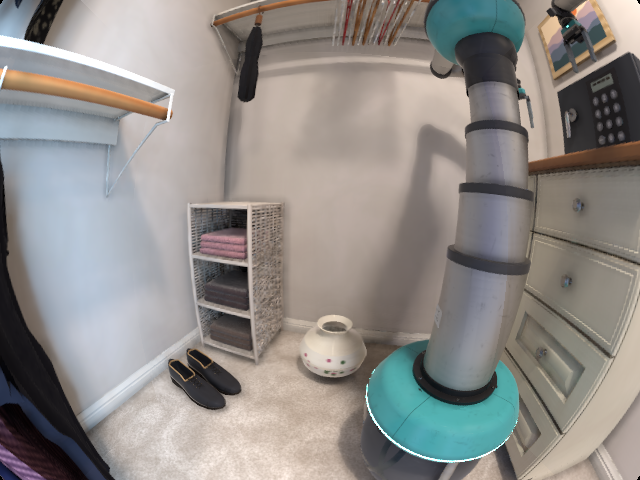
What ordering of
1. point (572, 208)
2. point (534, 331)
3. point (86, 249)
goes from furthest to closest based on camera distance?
point (86, 249)
point (534, 331)
point (572, 208)

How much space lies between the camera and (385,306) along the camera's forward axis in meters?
1.117

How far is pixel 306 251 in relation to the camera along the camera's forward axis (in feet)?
3.806

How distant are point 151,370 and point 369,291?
41.53 inches

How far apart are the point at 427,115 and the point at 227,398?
1.449 m

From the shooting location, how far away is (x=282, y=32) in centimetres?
96.6

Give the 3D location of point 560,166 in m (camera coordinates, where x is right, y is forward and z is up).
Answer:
(0.606, 0.364, 0.185)

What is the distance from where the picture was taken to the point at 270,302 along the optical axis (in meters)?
1.055

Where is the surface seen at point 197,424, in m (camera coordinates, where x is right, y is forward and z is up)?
(-0.409, 0.557, -0.616)

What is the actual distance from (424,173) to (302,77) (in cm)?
76.3

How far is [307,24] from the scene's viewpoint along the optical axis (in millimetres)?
904

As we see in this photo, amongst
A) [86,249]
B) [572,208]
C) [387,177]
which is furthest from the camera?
[387,177]

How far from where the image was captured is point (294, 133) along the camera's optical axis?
1075 mm

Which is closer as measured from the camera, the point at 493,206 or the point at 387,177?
the point at 493,206

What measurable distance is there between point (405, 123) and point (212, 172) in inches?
37.70

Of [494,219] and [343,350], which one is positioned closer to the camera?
[494,219]

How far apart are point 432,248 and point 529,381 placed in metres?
0.719

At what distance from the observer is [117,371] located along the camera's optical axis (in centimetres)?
54.8

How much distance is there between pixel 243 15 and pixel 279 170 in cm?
83.1

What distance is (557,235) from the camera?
40.4cm

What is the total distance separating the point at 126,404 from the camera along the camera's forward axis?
525mm

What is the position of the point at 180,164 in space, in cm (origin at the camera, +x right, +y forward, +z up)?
(-59.1, 86.2, 32.0)
